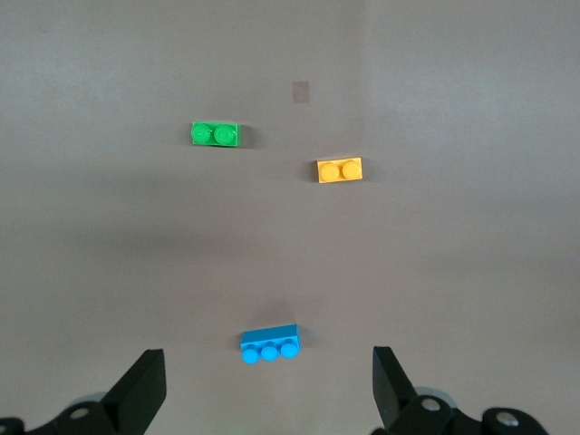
Let me know the length of the green brick at (212, 133). (in inches) 2.6
The green brick at (212, 133): how wide in inches? 1.2
How far do you reckon the green brick at (212, 133) is from the small orange-yellow two-stud plastic brick at (343, 169) in inches? 7.4
